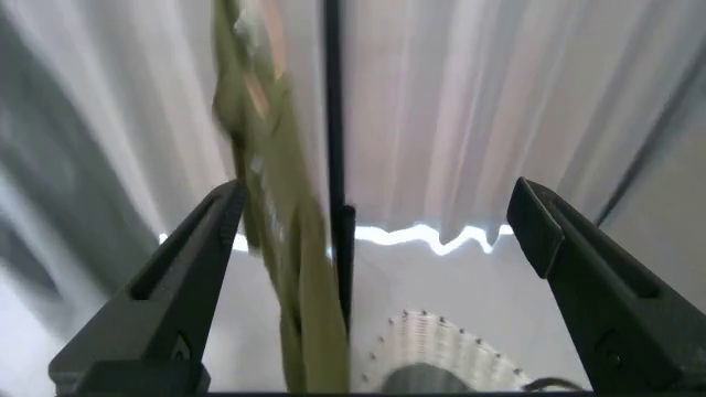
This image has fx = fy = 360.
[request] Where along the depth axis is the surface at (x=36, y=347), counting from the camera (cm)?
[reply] 102.8 cm
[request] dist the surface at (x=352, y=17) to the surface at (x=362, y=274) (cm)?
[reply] 86.0 cm
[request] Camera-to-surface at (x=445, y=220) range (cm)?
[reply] 143.6 cm
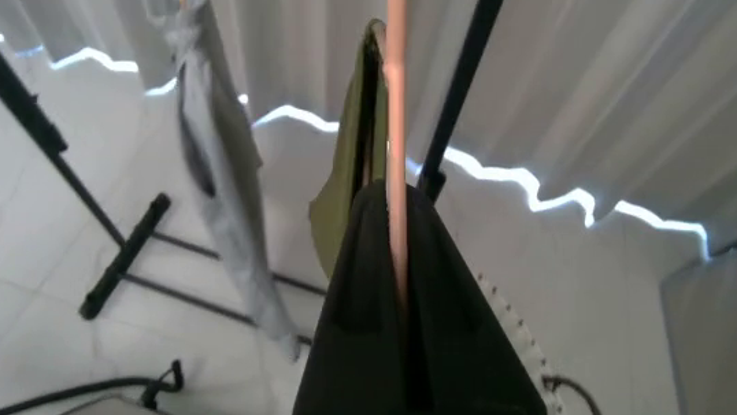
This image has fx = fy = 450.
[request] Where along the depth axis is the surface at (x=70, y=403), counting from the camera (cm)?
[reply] 102.8 cm
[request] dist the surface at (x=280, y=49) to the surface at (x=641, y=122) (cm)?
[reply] 107.9 cm
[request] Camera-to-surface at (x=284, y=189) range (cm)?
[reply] 145.0 cm
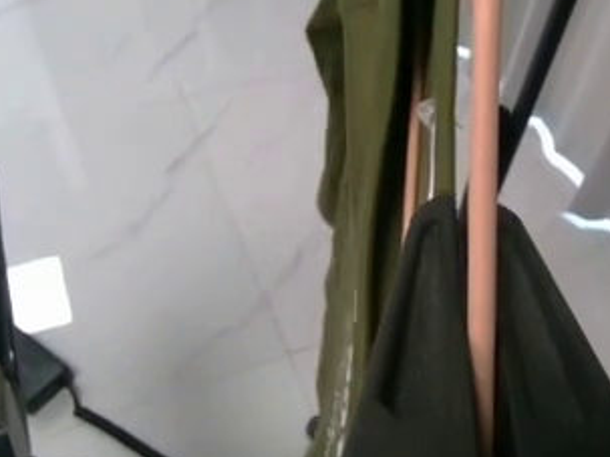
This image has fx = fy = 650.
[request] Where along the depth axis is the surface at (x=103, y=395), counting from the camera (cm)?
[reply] 126.8 cm
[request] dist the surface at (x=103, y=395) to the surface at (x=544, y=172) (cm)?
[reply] 118.3 cm
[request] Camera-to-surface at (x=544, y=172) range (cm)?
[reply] 168.1 cm
